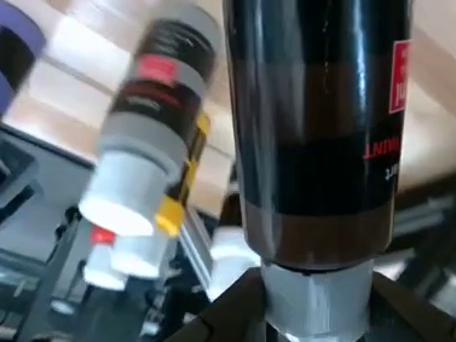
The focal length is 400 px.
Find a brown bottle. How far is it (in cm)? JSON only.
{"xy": [317, 50], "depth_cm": 6.6}
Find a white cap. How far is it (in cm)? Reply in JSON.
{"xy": [128, 180], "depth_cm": 14.0}
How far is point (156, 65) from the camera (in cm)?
15.5
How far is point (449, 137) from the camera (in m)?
0.22
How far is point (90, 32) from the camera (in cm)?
19.4
